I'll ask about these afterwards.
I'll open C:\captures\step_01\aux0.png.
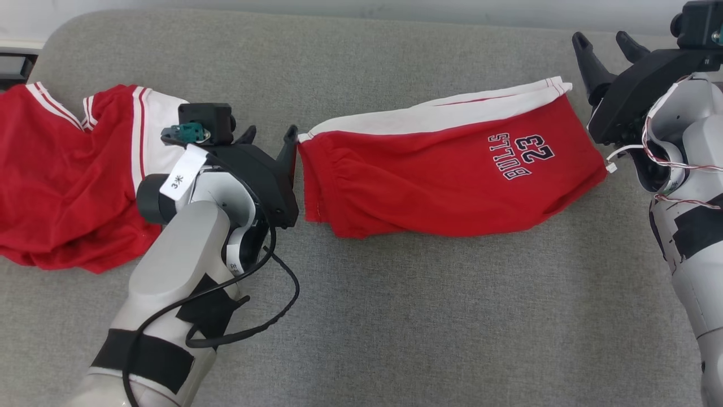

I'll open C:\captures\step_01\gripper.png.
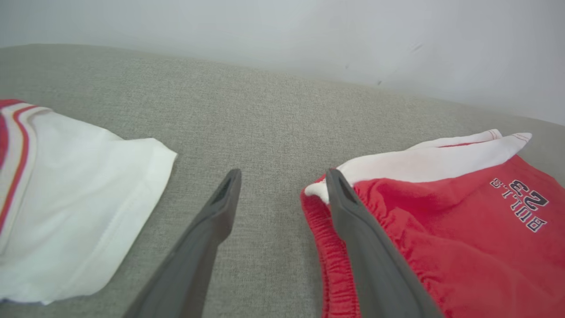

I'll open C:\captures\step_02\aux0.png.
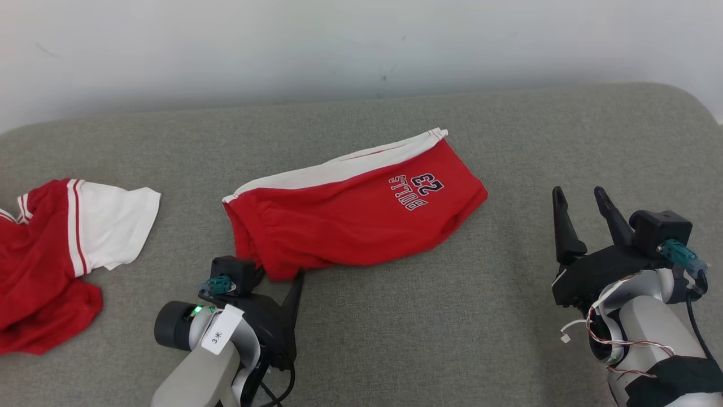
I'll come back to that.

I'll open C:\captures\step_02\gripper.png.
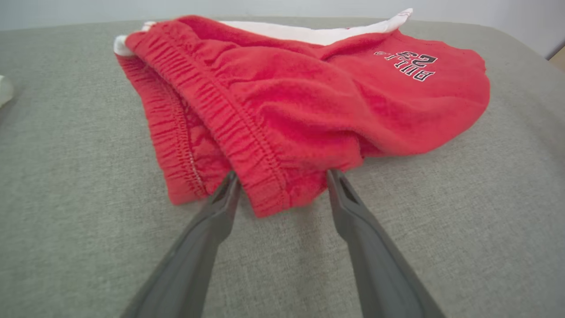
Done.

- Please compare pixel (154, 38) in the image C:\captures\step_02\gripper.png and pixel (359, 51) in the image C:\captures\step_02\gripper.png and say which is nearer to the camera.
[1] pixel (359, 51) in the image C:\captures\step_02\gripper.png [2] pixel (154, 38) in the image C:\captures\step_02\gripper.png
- [2]
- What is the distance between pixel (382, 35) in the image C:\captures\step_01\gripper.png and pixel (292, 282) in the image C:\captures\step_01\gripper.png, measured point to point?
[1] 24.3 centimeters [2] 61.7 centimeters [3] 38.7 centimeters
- [3]
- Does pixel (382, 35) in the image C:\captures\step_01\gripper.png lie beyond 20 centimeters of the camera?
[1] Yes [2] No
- [1]
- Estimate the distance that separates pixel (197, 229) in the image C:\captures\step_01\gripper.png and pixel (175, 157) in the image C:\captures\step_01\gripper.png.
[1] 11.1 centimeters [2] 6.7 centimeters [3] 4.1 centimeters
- [1]
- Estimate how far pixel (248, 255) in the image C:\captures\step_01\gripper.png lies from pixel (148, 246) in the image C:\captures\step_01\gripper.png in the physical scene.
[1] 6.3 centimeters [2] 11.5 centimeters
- [1]
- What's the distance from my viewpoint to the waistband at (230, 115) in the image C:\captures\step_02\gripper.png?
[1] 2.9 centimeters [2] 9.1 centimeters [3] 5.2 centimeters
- [2]
